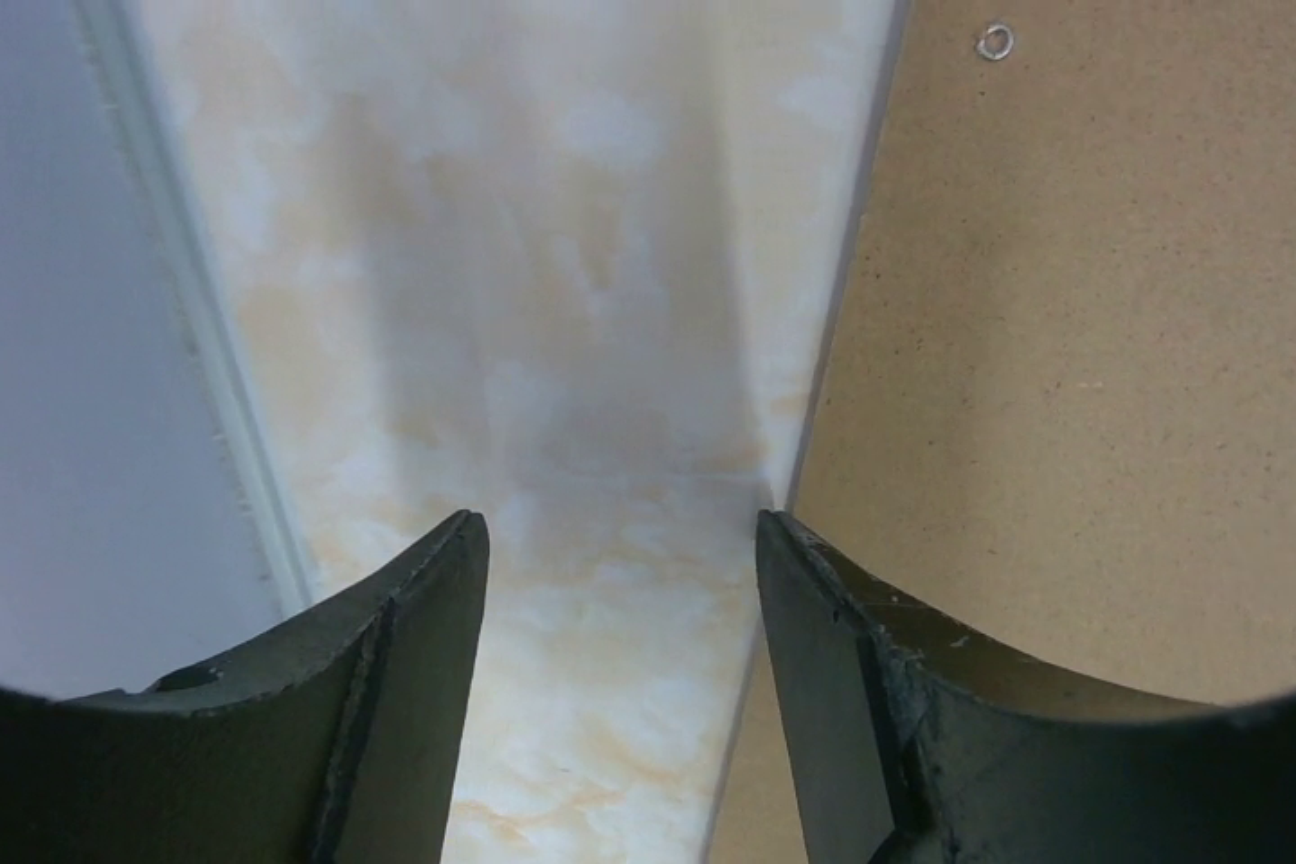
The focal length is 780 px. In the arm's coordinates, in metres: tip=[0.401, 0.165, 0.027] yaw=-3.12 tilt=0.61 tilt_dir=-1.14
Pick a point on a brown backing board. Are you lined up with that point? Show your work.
Brown backing board: pixel (1091, 459)
Going straight down, the gripper lands at: (636, 515)
Offset right in the picture ≈ 0.079 m
Offset up in the picture ≈ 0.019 m
Picture right, in the arm's axes = (cos(yaw), sin(yaw)) = (cos(-3.12), sin(-3.12)) = (-1.000, -0.022)
Picture up, in the arm's axes = (-sin(yaw), cos(yaw)) = (0.022, -1.000)
Move = offset right × picture right + offset up × picture up = 0.079 × (-1.000, -0.022) + 0.019 × (0.022, -1.000) = (-0.079, -0.021) m
New position = tip + move = (0.401, 0.165) + (-0.079, -0.021) = (0.322, 0.144) m
Distance to move = √((-0.079)² + (-0.021)²) = 0.082 m
Lined up (within 0.02 m)? 0.082 ≥ 0.02, so no
